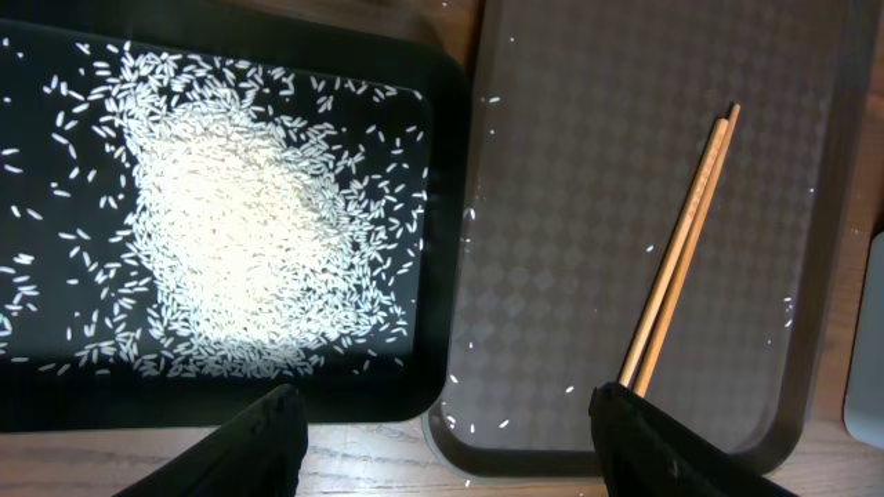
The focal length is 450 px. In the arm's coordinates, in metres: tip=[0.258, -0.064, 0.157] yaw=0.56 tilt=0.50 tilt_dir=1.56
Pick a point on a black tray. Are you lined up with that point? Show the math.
Black tray: at (78, 401)
Going straight down, the gripper lands at: (360, 296)
Offset right in the image ≈ -0.131 m
Offset up in the image ≈ -0.043 m
Image right, in the arm's axes = (cos(yaw), sin(yaw)) = (cos(0.56), sin(0.56)) = (0.847, 0.531)
Image up, in the arm's axes = (-sin(yaw), cos(yaw)) = (-0.531, 0.847)
Move = offset right × image right + offset up × image up = -0.131 × (0.847, 0.531) + (-0.043) × (-0.531, 0.847) = (-0.088, -0.106) m
Goal = tip + move = (0.258, -0.064) + (-0.088, -0.106) = (0.170, -0.170) m
Distance to move = √((-0.088)² + (-0.106)²) = 0.138 m
Lined up (within 0.02 m)? 0.138 ≥ 0.02, so no
